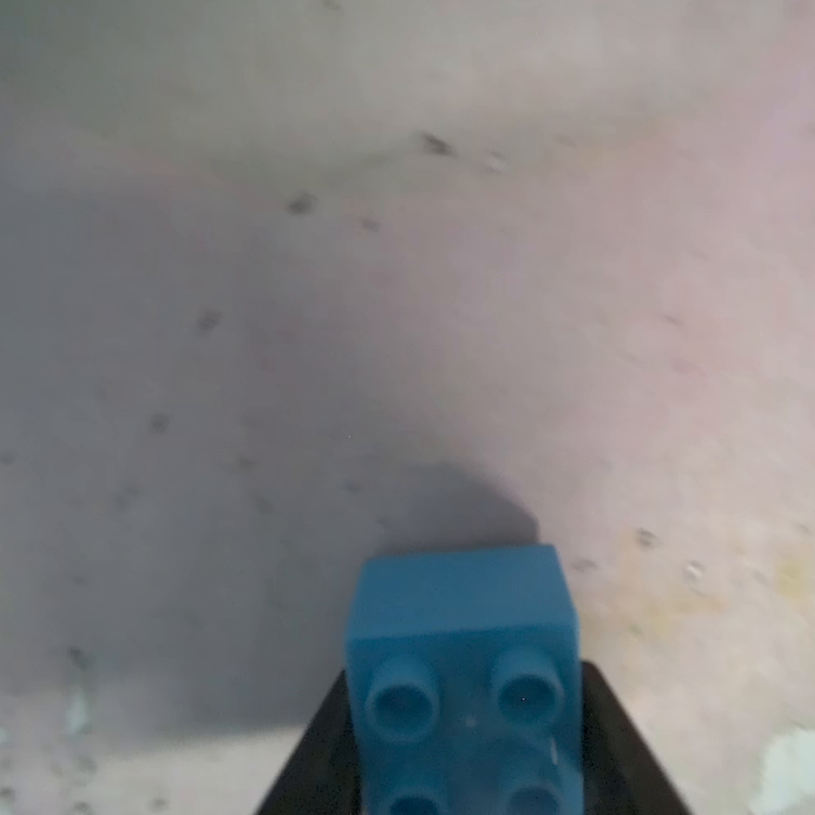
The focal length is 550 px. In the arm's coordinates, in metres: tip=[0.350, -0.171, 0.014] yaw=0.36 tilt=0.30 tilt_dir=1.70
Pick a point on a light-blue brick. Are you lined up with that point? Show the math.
Light-blue brick: pixel (466, 640)
Where the gripper would land: (469, 670)
Error right in the picture ≈ -0.002 m
Error up in the picture ≈ 0.019 m
Picture right, in the arm's axes = (cos(yaw), sin(yaw)) = (cos(0.36), sin(0.36)) = (0.936, 0.352)
Picture up, in the arm's axes = (-sin(yaw), cos(yaw)) = (-0.352, 0.936)
Move = error right × picture right + error up × picture up = -0.002 × (0.936, 0.352) + 0.019 × (-0.352, 0.936) = (-0.009, 0.017) m
Goal = tip + move = (0.350, -0.171) + (-0.009, 0.017) = (0.341, -0.154) m
Distance to move = √((-0.009)² + 0.017²) = 0.019 m
Lined up (within 0.02 m)? 0.019 < 0.02, so yes
